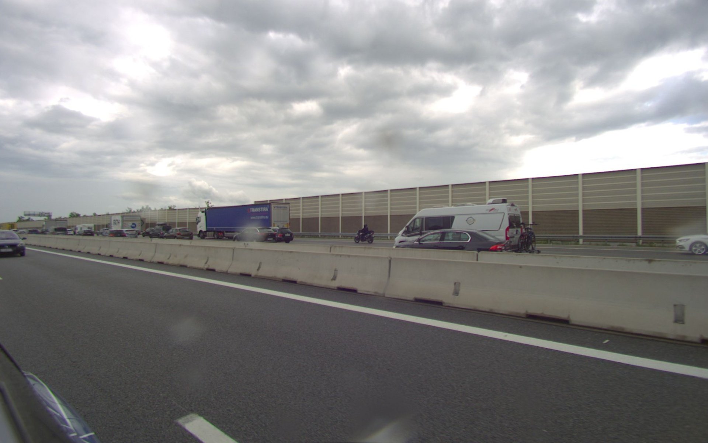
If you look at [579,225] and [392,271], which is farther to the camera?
[579,225]

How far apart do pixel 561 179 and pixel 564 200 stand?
1.85 m

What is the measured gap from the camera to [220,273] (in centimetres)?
1153

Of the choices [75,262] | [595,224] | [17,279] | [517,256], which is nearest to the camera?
[517,256]

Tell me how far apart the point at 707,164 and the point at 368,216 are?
31050mm

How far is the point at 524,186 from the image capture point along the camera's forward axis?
3461 cm

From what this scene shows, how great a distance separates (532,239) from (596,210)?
63.5 feet

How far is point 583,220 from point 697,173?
779cm

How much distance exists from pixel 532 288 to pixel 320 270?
477 cm

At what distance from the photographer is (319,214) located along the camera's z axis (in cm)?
5262

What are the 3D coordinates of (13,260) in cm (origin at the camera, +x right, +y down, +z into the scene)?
(-1730, 199, 1901)

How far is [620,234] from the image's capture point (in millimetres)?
29435

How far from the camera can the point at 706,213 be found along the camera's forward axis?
2585 cm

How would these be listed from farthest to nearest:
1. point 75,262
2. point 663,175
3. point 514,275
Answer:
point 663,175 > point 75,262 > point 514,275

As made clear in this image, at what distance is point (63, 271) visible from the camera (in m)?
13.2

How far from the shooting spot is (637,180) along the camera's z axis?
28.8 meters

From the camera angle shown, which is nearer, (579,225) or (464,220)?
(464,220)

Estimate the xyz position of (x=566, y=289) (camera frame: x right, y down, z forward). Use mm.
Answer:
(3238, 993, 5455)

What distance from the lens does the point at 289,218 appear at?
39.9 metres

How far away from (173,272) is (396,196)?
112ft

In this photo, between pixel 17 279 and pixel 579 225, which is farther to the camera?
pixel 579 225

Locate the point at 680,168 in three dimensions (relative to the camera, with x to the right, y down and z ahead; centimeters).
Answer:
(2441, -372, 2707)

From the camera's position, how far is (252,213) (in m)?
41.0
